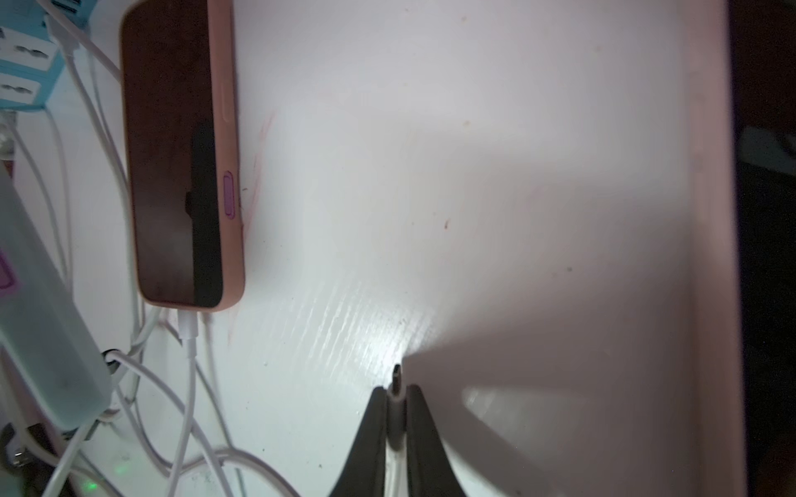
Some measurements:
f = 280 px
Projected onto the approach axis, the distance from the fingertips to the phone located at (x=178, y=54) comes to 10 cm.
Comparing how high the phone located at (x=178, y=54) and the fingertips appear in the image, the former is higher.
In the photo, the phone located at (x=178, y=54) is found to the left of the gripper.
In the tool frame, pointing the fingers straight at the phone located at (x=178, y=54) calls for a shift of 11 cm left and 10 cm up.
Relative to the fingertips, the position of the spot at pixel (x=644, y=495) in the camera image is lower.
